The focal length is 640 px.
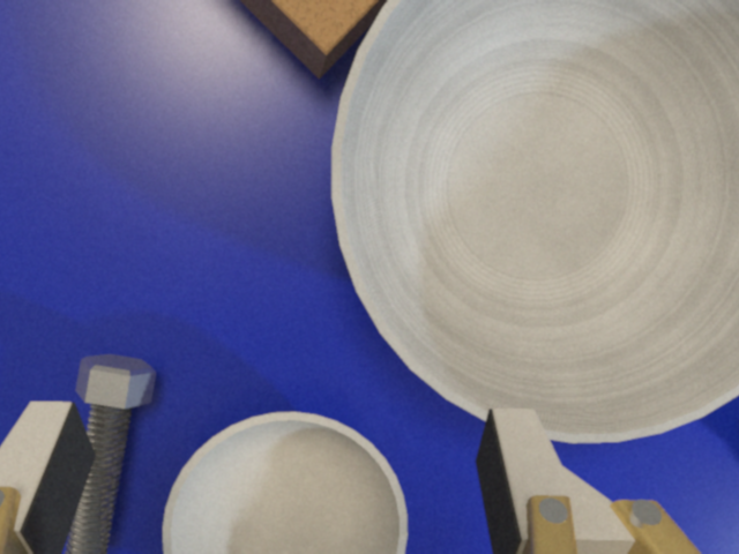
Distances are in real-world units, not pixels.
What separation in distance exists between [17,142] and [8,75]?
0.085 ft

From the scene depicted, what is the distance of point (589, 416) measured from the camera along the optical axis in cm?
23.2

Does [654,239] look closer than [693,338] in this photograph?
No

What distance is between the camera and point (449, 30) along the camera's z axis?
238 mm

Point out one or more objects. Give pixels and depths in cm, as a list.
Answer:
- bowl (583, 201): 27.2 cm
- bolt (107, 436): 23.4 cm

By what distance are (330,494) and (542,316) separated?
0.114 m

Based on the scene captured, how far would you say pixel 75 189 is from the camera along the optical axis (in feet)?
0.802

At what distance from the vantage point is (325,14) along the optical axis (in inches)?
8.63

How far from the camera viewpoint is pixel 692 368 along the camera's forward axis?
24.3 cm

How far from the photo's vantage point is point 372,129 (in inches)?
9.06

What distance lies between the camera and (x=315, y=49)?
0.224 m

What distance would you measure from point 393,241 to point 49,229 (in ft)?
0.446

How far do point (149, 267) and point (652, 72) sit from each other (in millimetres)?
216

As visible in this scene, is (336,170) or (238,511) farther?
(238,511)

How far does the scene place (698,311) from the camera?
256mm

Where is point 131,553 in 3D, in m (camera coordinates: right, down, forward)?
(-0.099, 0.114, 0.257)

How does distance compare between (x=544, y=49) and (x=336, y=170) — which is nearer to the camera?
(x=336, y=170)

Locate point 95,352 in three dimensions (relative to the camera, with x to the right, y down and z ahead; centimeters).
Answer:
(-11.1, 3.1, 24.9)
